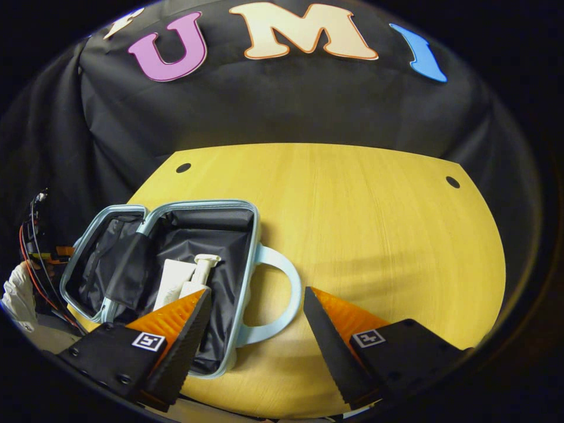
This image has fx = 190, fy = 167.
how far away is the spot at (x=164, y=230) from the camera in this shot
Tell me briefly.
13.2 inches.
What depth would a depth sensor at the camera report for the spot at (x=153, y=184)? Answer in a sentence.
That's 21.2 inches.
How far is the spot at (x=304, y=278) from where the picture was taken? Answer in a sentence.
Its depth is about 11.3 inches.
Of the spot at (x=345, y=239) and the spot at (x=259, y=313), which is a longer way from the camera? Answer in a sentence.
The spot at (x=345, y=239), it's more distant.
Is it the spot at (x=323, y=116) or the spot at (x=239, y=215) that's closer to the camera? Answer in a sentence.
The nearer one is the spot at (x=239, y=215).
